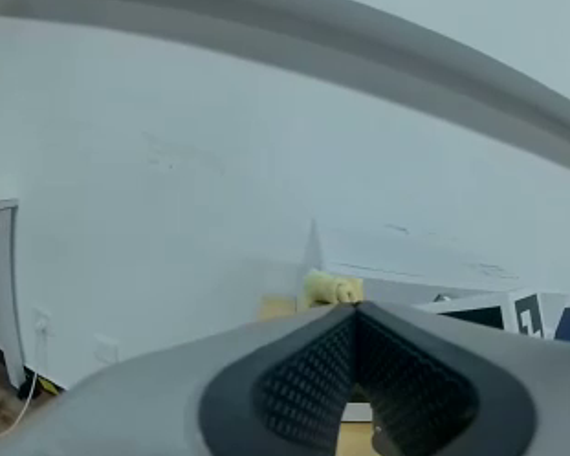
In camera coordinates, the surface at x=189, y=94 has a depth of 692mm.
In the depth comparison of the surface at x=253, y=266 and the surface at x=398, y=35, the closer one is the surface at x=398, y=35.
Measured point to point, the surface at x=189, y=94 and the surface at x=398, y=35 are 582mm apart.
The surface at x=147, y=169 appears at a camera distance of 739mm.
